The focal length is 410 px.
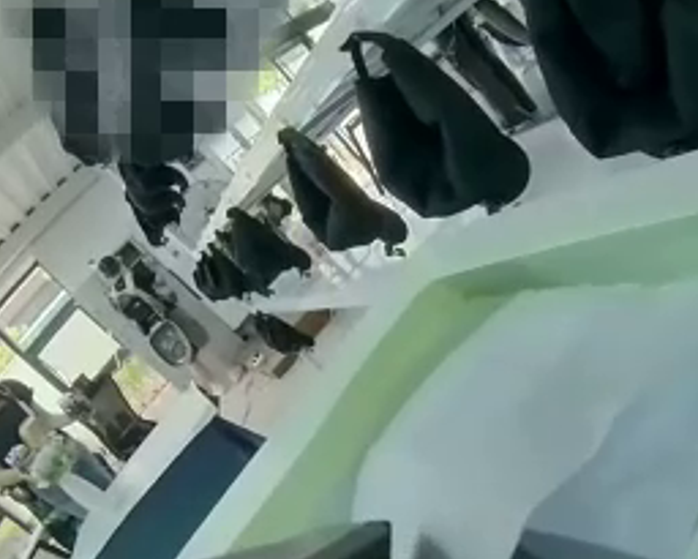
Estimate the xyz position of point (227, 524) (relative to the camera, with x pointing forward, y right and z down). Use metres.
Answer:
(0.181, -0.063, 0.118)

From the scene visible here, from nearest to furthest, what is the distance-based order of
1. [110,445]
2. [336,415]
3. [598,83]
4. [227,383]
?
[336,415], [598,83], [110,445], [227,383]

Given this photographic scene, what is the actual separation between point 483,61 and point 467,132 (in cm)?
237.3

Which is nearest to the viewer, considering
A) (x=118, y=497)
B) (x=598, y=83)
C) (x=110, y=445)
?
(x=598, y=83)

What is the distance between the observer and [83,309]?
4187 millimetres

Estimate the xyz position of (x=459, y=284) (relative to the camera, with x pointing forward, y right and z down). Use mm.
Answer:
(227, 62, 3)

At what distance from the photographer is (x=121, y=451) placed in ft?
9.251

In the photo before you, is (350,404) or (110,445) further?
(110,445)

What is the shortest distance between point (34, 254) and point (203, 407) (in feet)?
13.893

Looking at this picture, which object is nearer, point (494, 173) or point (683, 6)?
point (683, 6)

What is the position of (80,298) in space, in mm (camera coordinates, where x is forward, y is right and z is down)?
(4185, -2931, 156)

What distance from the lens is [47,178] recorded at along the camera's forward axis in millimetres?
3903

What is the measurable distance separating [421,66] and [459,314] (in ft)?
0.972

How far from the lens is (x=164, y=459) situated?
1096 millimetres

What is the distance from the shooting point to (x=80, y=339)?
14.091ft

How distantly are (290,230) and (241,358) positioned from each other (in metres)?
3.395

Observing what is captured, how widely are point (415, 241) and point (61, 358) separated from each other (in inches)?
196.29

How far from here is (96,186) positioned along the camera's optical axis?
4.313 m

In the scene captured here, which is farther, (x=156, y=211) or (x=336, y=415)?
(x=156, y=211)

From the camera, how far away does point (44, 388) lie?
4126mm

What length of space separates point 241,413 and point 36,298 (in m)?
3.047

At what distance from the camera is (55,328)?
4239 millimetres

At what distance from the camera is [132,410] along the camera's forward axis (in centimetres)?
289.5
